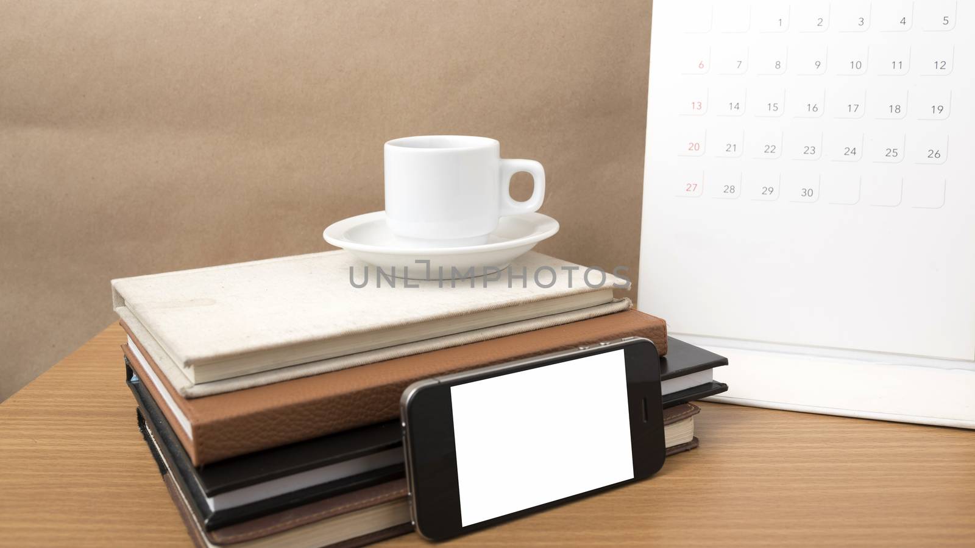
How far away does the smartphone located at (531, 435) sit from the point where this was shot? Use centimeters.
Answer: 48.1 cm.
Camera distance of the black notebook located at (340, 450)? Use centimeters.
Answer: 45.6 cm.
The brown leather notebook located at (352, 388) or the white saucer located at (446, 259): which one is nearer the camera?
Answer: The brown leather notebook.
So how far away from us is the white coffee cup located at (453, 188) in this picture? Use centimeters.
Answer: 55.4 cm.
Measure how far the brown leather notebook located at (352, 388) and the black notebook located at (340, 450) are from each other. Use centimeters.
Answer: 2.6 cm.
